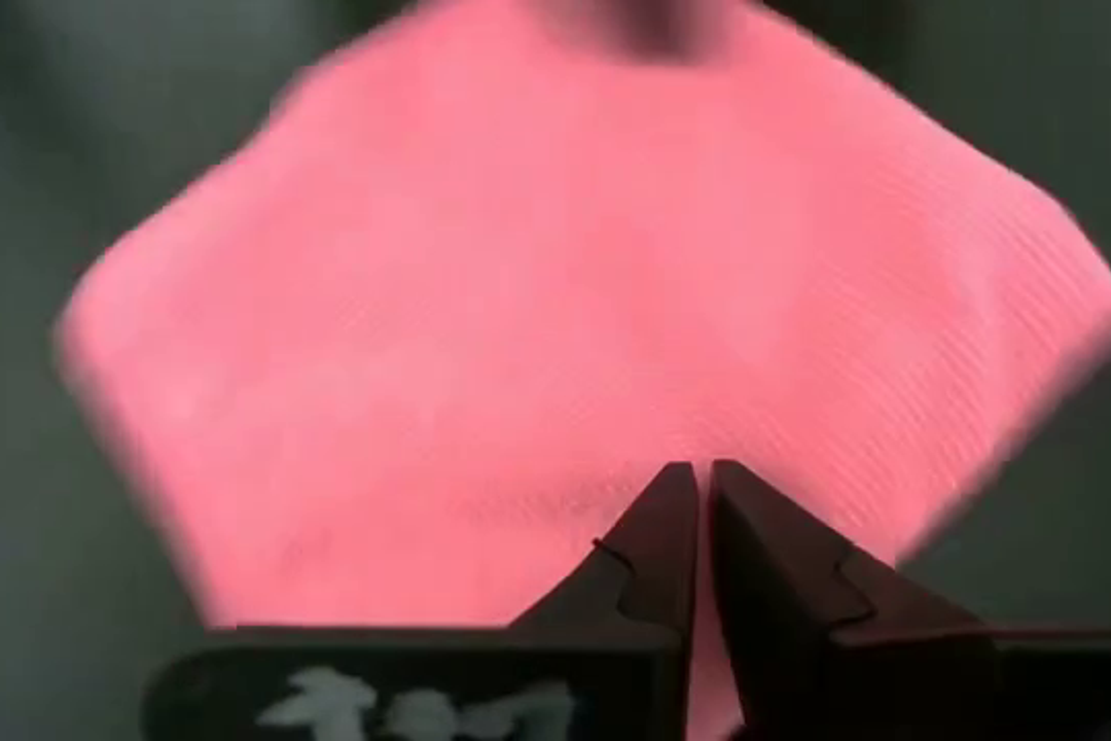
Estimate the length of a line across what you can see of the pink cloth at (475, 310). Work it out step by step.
True span ≈ 21.4 cm
Endpoints: (68, 377), (1065, 215)
Span in the image = √((1065 − 68)² + (377 − 215)²) = 1010 px
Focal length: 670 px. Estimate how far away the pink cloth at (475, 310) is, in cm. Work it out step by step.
Distance from the camera = focal length × true span / span in the image = 670 × 21.4 / 1010 = 14.2 cm
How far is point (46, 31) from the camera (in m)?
0.189
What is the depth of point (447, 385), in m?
0.125
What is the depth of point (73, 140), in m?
0.173
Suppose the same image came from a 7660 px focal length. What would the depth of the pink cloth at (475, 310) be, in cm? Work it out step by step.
Distance from the camera = focal length × true span / span in the image = 7660 × 21.4 / 1010 = 162.3 cm
